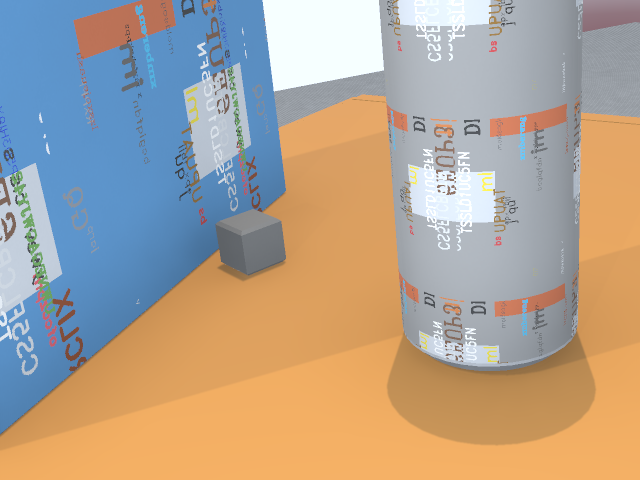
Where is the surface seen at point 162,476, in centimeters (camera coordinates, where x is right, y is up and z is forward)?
(-4.0, -6.0, 22.1)

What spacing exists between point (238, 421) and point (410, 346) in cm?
6.0

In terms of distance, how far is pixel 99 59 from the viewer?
27.6 centimetres

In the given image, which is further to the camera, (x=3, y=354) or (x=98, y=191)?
(x=98, y=191)

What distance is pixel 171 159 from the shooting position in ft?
1.04

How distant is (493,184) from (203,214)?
149mm

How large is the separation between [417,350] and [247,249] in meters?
0.09

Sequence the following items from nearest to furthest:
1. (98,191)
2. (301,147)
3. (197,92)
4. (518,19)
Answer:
1. (518,19)
2. (98,191)
3. (197,92)
4. (301,147)

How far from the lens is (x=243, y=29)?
14.27 inches

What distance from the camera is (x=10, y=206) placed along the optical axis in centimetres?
24.3

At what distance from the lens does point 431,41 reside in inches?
8.44

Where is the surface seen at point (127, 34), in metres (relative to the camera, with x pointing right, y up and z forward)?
(-0.064, 0.068, 0.288)

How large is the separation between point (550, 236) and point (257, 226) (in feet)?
0.41

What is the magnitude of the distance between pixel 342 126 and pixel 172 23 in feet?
0.68

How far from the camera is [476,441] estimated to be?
22.1 cm

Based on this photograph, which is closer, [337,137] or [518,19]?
[518,19]

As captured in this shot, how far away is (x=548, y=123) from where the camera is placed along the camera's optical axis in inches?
8.69

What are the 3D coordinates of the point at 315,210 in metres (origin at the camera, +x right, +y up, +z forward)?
(-0.002, 0.013, 0.385)

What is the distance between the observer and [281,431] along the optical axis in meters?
0.23

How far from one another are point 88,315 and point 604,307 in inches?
6.52

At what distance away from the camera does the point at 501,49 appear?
21.0 cm

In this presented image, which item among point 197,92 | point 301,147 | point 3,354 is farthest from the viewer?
point 301,147
